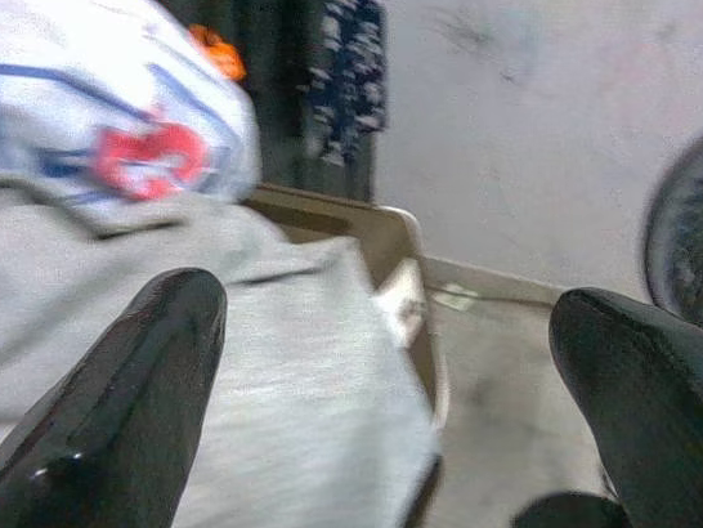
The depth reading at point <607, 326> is 0.09 metres.
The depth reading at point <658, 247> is 0.48 metres.
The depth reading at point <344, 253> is 0.32 metres.
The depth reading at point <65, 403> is 0.06 metres.
